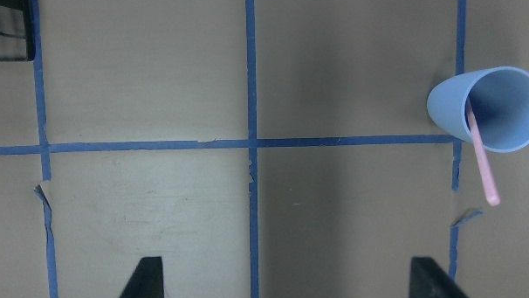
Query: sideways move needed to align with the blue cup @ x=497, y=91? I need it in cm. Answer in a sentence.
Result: Seen from the wrist camera, the blue cup @ x=497, y=91 is offset from the fingertips by 24.7cm to the right.
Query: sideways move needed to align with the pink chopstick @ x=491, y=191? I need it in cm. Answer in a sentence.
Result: Seen from the wrist camera, the pink chopstick @ x=491, y=191 is offset from the fingertips by 20.0cm to the right.
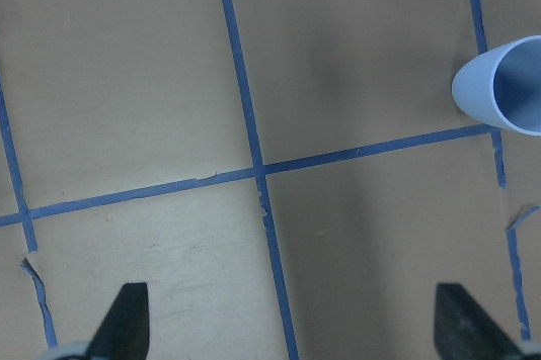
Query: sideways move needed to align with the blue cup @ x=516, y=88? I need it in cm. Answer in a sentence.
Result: Seen from the wrist camera, the blue cup @ x=516, y=88 is offset from the fingertips by 24.4cm to the right.
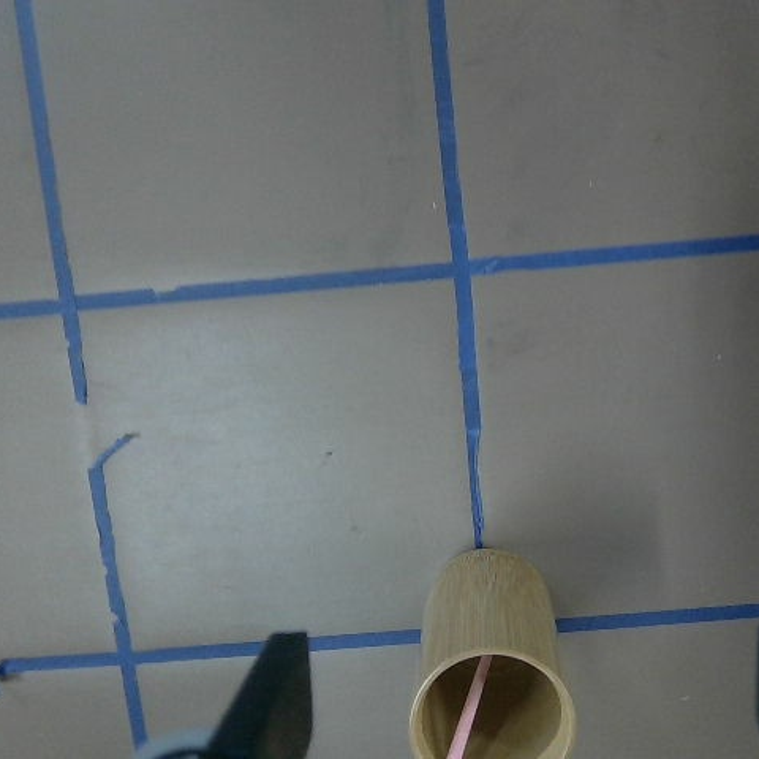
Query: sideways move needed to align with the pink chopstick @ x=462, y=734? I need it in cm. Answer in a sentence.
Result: Seen from the wrist camera, the pink chopstick @ x=462, y=734 is offset from the fingertips by 1.9cm to the left.
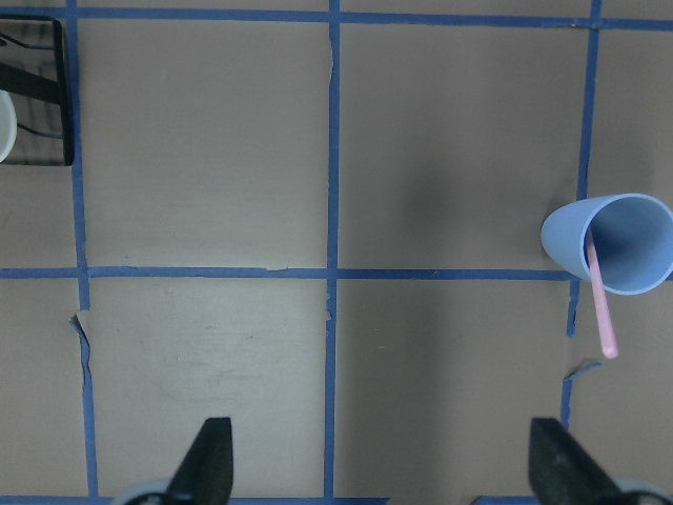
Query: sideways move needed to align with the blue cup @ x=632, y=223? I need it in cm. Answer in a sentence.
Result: Seen from the wrist camera, the blue cup @ x=632, y=223 is offset from the fingertips by 24.3cm to the right.
